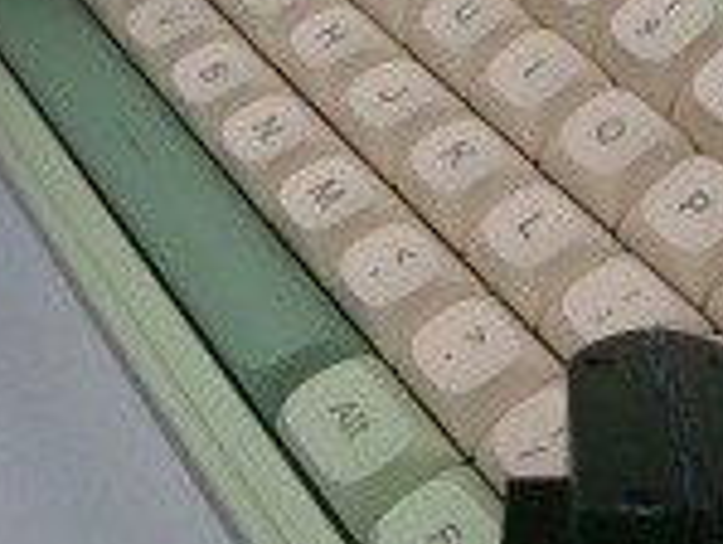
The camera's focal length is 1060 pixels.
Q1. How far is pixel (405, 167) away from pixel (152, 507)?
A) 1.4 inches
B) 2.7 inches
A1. B) 2.7 inches

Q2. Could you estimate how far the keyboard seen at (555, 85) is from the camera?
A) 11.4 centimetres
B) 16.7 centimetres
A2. B) 16.7 centimetres

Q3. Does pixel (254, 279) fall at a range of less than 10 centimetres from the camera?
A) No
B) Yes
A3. A) No

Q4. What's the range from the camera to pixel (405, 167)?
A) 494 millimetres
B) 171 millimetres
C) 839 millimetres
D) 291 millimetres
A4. B) 171 millimetres

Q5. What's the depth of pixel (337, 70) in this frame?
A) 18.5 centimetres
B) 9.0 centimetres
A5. A) 18.5 centimetres

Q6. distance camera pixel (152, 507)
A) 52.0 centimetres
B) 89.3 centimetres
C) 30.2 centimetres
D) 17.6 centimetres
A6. D) 17.6 centimetres

